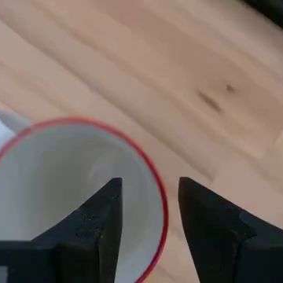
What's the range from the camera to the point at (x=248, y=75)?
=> About 22.3 cm
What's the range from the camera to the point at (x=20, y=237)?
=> About 14.0 cm
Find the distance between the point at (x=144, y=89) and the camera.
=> About 22.1 cm
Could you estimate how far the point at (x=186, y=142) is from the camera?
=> About 22.0 cm
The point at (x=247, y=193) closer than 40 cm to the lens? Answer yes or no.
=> Yes
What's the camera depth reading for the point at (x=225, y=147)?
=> About 22.1 cm
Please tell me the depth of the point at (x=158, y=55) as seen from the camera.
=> About 22.2 cm
